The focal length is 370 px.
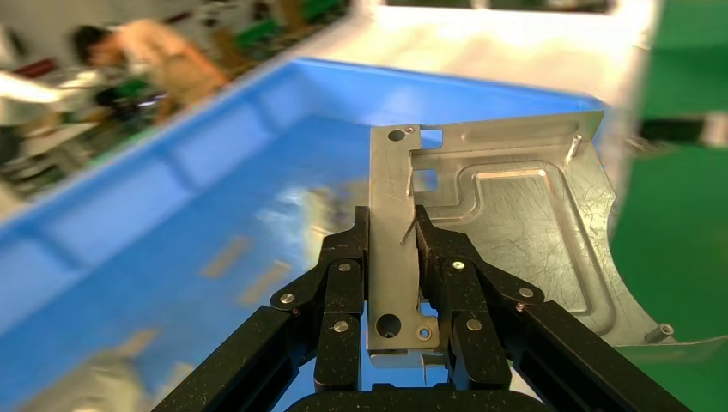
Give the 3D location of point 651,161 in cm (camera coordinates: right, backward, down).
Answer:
(54.0, -69.9, -9.2)

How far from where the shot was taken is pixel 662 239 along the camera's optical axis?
56.3 centimetres

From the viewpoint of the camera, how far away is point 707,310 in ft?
1.535

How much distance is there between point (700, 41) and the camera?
100.5cm

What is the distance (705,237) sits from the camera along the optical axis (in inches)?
21.55

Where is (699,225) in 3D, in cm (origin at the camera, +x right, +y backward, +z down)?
(51.0, -56.5, 2.2)

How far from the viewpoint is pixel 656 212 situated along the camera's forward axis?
1.983 feet

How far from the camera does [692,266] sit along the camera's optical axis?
51.7 cm

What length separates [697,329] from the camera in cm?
45.3

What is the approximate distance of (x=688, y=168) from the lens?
2.172 ft

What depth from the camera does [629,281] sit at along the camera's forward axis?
524 mm

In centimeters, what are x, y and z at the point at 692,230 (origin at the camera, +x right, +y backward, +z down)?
(49.6, -56.1, 3.0)

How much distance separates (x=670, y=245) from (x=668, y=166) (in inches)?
8.38
